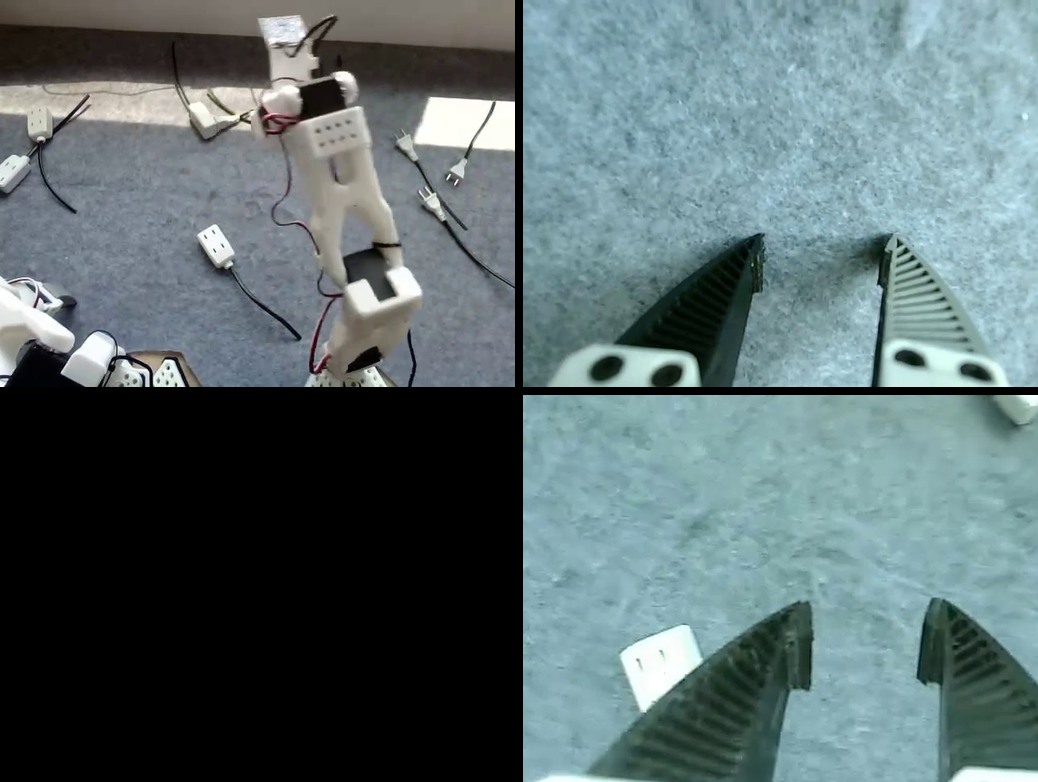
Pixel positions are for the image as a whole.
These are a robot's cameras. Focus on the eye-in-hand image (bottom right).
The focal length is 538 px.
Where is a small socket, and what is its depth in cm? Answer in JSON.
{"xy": [658, 664], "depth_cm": 25.1}
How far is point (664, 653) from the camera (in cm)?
25.0
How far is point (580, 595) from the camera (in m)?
0.270
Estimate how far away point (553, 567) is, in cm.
26.9
